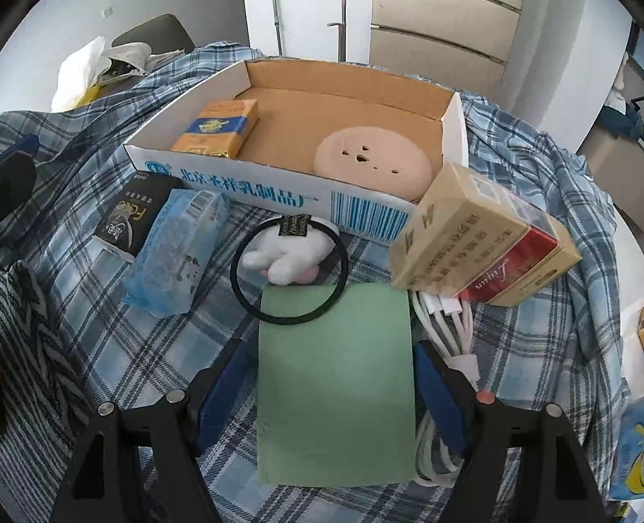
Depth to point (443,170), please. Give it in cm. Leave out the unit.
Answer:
8.5
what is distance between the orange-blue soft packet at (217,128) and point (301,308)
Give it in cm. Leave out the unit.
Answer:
16.3
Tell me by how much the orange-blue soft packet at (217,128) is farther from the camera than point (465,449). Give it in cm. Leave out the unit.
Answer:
13.3
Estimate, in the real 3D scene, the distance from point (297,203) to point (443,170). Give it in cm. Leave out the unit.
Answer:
8.0
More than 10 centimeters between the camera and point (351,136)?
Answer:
Yes
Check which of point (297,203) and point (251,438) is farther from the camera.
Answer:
point (297,203)
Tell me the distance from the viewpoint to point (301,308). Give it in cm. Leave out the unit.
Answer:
11.9
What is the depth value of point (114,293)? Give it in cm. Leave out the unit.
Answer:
13.5
